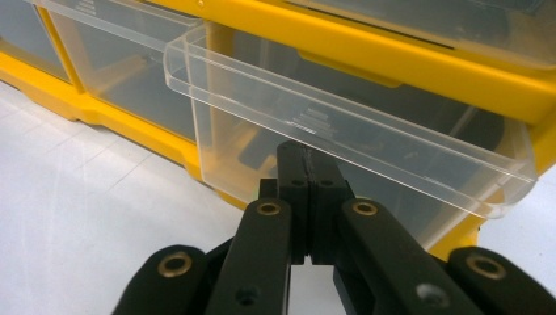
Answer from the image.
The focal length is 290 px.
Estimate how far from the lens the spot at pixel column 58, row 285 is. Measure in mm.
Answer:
The spot at pixel column 58, row 285 sits about 141 millimetres away.
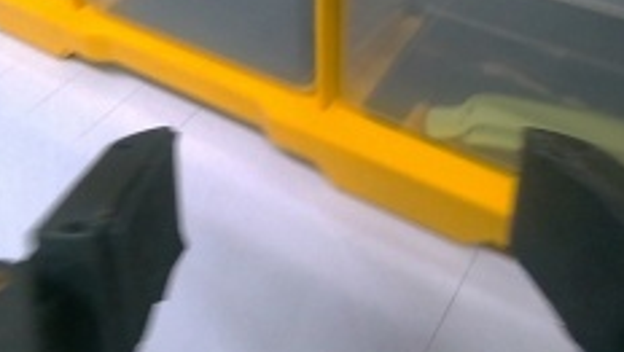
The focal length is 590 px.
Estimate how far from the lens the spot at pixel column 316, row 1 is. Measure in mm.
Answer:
The spot at pixel column 316, row 1 sits about 168 millimetres away.
